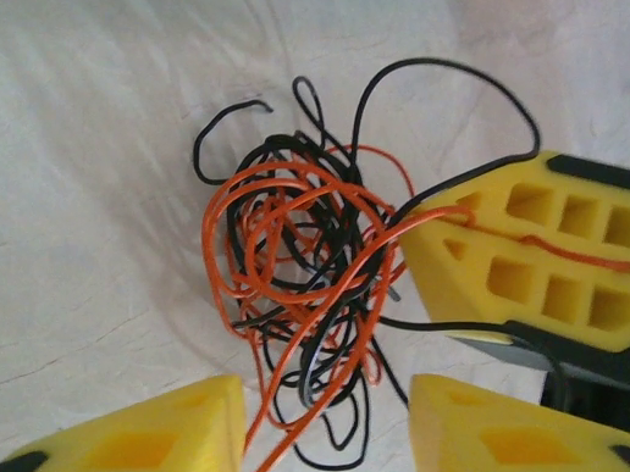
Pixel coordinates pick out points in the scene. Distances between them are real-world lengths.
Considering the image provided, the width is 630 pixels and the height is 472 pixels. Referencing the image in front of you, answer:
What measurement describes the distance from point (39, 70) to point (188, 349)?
9.3 cm

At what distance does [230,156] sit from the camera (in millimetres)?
161

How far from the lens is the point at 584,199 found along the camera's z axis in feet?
0.387

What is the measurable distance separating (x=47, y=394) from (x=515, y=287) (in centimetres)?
12.7

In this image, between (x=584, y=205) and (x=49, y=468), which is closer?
(x=49, y=468)

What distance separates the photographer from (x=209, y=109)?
15.5cm

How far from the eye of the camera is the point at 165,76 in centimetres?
14.4

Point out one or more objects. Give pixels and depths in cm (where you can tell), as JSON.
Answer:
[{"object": "worktop", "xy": [61, 168], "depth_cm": 12.8}, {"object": "cables", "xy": [305, 278]}, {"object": "orange strand", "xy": [574, 254]}]

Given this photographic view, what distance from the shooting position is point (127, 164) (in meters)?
0.140

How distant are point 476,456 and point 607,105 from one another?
16.18 inches

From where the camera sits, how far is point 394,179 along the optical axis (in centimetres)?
21.7

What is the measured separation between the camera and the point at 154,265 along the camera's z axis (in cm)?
14.8

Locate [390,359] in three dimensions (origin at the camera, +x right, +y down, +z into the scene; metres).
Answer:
(0.035, 0.058, 0.227)

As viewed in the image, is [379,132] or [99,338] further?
[379,132]

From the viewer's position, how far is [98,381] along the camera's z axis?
0.140 m

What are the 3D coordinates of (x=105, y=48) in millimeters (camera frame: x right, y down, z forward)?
(-59, -53, 132)

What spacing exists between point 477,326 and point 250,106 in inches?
4.06

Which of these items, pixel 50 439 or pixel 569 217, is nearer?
pixel 50 439
